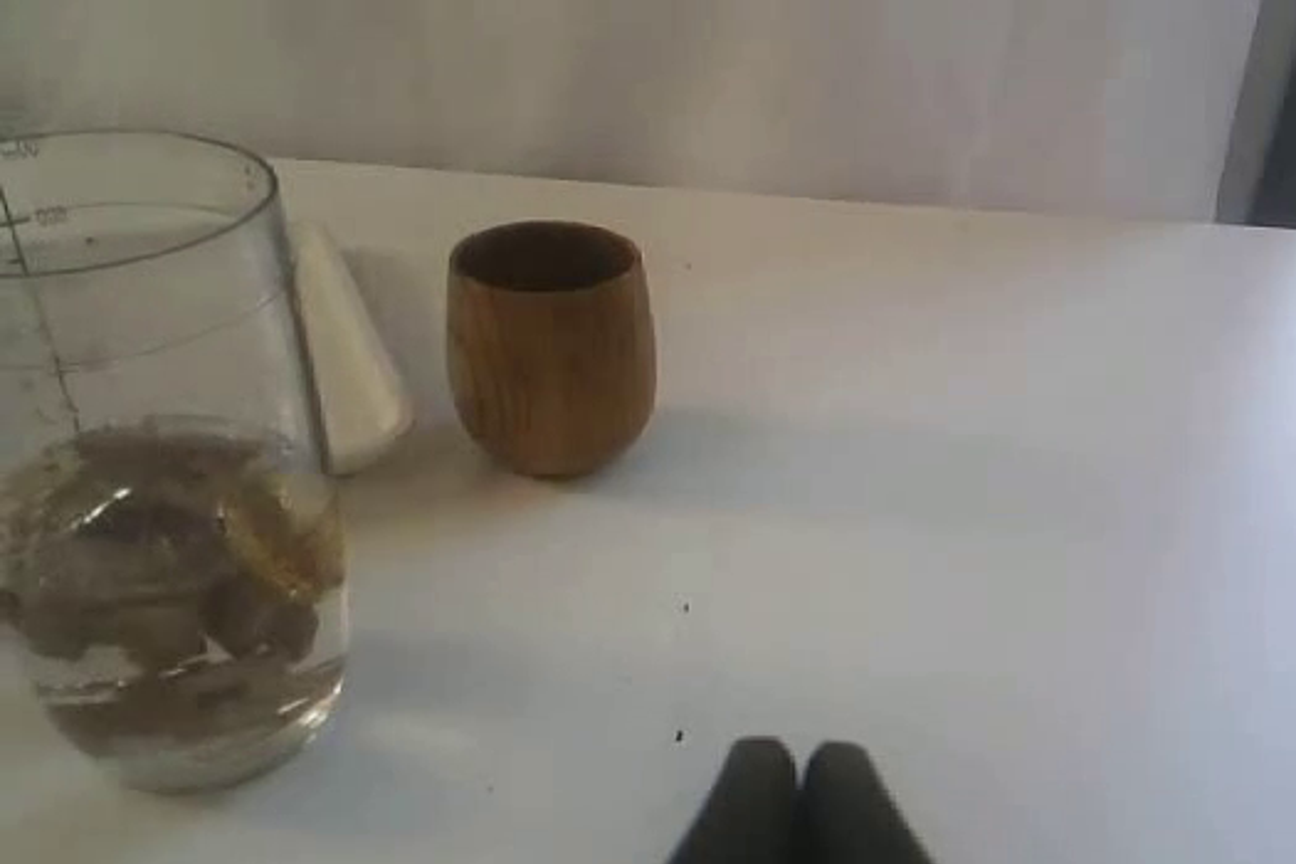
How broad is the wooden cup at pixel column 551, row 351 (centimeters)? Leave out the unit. 7.4
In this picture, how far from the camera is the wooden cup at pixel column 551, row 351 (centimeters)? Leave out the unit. 42.0
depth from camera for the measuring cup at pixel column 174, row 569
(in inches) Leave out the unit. 11.2
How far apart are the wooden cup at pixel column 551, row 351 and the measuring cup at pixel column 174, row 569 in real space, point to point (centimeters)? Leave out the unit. 16.5
